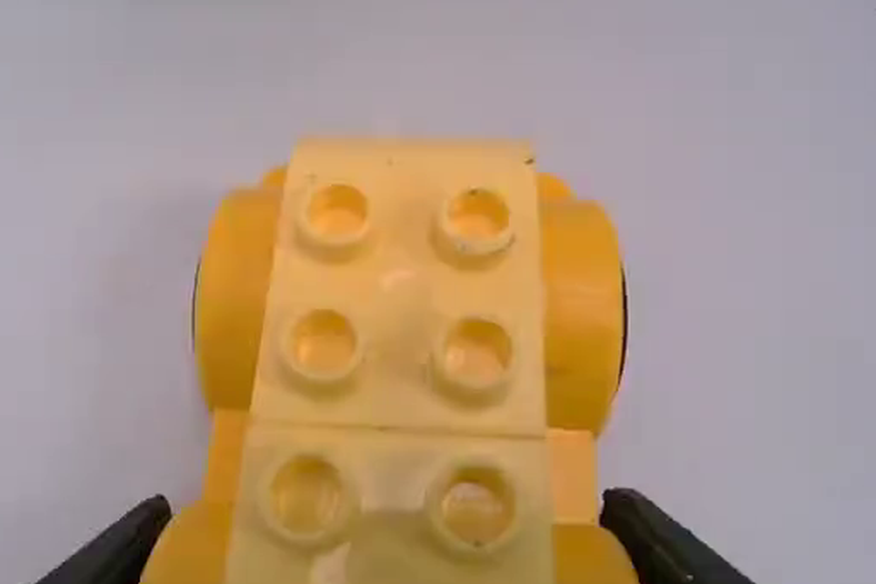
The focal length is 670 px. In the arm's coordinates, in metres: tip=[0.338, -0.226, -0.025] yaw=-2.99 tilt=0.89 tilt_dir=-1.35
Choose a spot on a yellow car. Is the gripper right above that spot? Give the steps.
Yellow car: at (400, 299)
Spot straight below the gripper: (390, 530)
Offset right in the image ≈ 0.003 m
Offset up in the image ≈ 0.023 m
Image right, in the arm's axes = (cos(yaw), sin(yaw)) = (cos(-2.99), sin(-2.99)) = (-0.989, -0.151)
Image up, in the arm's axes = (-sin(yaw), cos(yaw)) = (0.151, -0.989)
Move = offset right × image right + offset up × image up = 0.003 × (-0.989, -0.151) + 0.023 × (0.151, -0.989) = (0.001, -0.023) m
Target = tip + move = (0.338, -0.226) + (0.001, -0.023) = (0.339, -0.249) m
Distance to move = √(0.001² + (-0.023)²) = 0.023 m
Lined up (within 0.02 m)? 0.023 ≥ 0.02, so no
